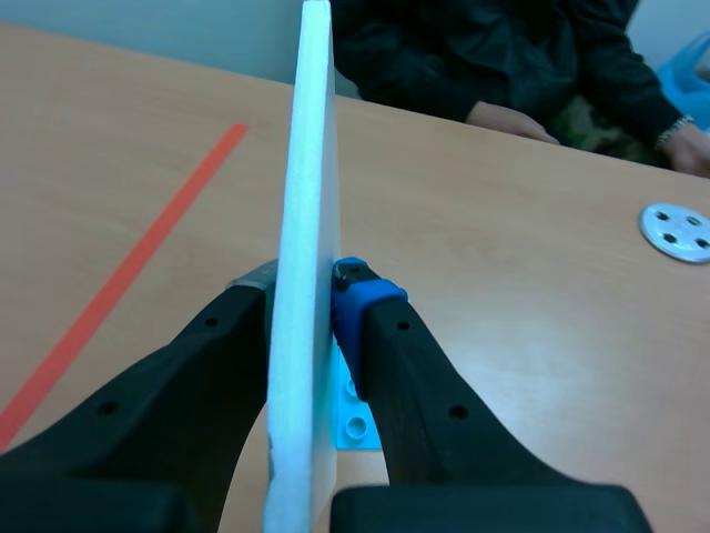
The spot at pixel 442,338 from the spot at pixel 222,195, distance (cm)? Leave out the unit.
25.5

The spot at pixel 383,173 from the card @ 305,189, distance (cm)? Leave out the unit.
39.5

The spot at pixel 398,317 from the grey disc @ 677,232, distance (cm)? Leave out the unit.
46.8

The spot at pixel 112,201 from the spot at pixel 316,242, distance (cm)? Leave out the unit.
41.6

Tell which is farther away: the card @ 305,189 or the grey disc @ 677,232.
grey disc

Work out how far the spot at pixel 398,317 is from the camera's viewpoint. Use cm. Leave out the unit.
9.0

